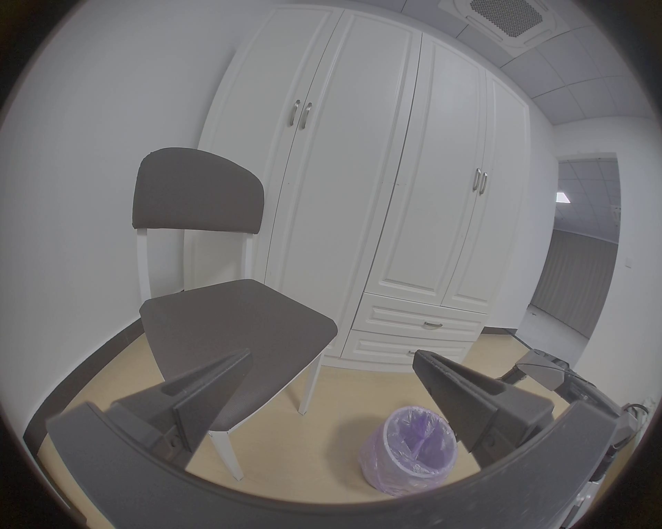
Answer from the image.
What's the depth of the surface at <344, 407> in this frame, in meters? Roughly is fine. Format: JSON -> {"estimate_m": 0.62}
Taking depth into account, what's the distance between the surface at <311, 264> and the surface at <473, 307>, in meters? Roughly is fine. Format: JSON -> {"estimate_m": 0.86}
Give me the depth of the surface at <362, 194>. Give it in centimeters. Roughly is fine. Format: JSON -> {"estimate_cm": 62}
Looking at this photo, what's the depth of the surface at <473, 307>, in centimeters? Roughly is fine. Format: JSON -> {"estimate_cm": 78}
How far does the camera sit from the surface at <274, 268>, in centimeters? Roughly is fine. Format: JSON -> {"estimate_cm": 68}
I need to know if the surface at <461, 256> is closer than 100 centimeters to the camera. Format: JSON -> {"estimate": true}
